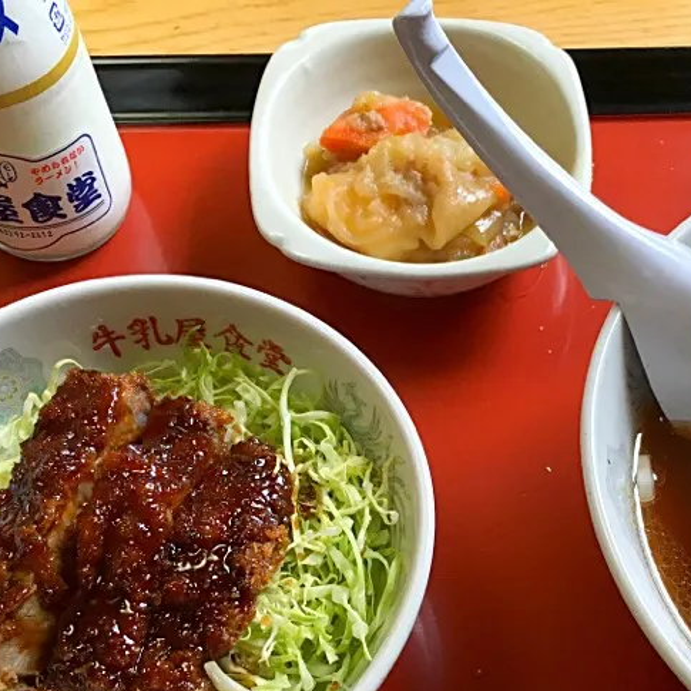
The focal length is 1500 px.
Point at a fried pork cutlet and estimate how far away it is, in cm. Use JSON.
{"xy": [24, 559], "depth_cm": 37.2}
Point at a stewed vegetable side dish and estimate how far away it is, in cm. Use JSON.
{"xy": [405, 187], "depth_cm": 45.4}
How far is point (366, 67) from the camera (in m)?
0.49
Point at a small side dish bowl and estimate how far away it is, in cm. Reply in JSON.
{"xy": [386, 70], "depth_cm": 49.6}
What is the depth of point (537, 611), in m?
0.41
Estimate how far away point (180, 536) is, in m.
0.38
